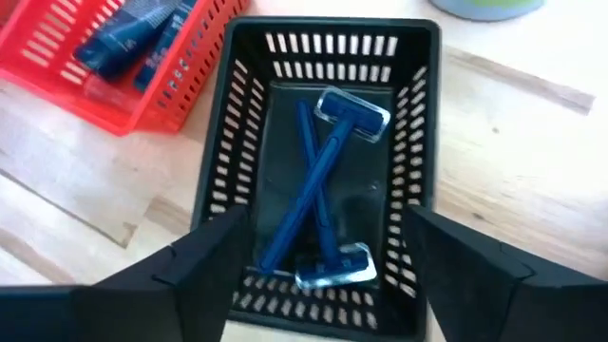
So how far away from us is the point at (47,204) in this picture? I need it in mm.
Answer:
Approx. 225 millimeters.
I want to know how far the point at (567,137) is from the camera. I need it in mm.
Answer:
Approx. 185 millimeters.
Let me know the depth of the point at (446,322). I need it in mm.
Answer:
Approx. 82 millimeters.
How much distance separates the camera from the point at (466,188)? I need it in mm.
Answer:
Approx. 188 millimeters.
quick q: the point at (562,135) under 97 millimeters from the cam?
Answer:
No.
Who is nearer to the camera, the point at (128,98) or the point at (332,37)?
Answer:
The point at (332,37).
